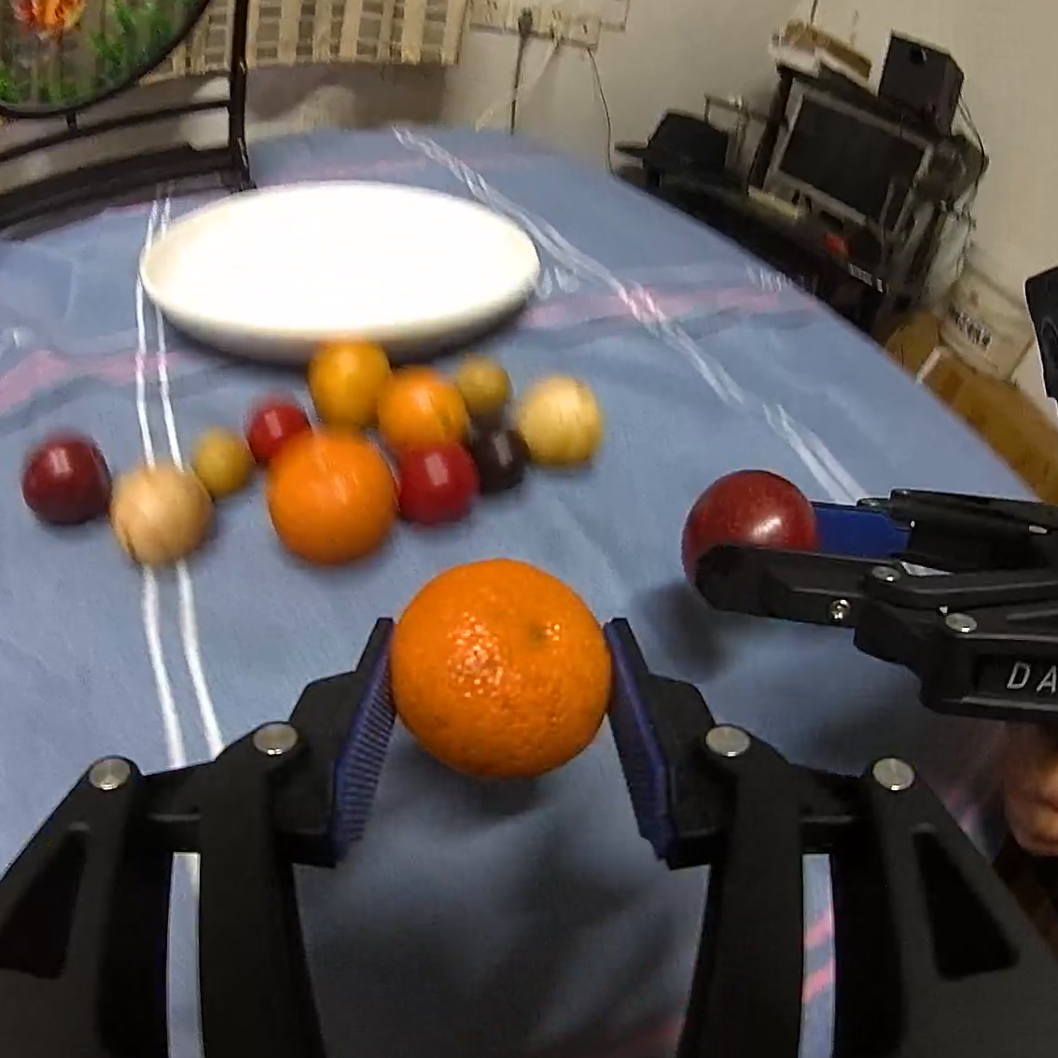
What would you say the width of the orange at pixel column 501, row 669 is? It measures about 4.1 centimetres.
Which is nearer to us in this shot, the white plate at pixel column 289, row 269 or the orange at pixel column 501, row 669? The orange is the nearer one.
